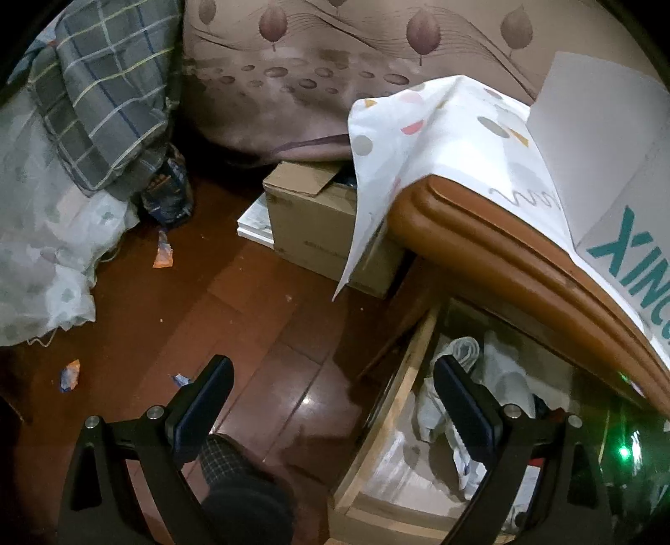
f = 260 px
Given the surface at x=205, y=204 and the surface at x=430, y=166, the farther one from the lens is the surface at x=205, y=204.
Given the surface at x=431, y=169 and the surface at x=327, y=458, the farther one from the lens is the surface at x=327, y=458.
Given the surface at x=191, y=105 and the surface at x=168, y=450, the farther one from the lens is the surface at x=191, y=105.
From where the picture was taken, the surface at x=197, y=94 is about 18.7 inches away.
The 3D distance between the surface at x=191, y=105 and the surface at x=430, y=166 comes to 30.3 inches.
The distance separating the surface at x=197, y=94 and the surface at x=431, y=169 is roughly 28.1 inches.
